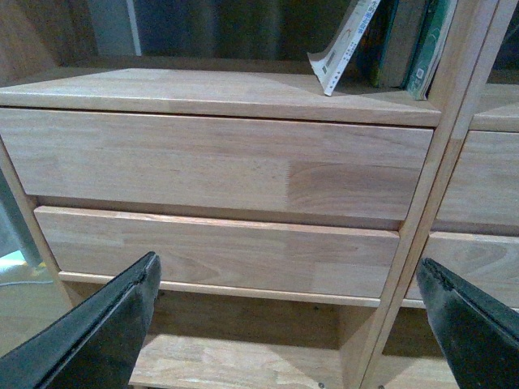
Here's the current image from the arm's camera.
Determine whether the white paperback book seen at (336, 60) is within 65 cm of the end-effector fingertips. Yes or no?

yes

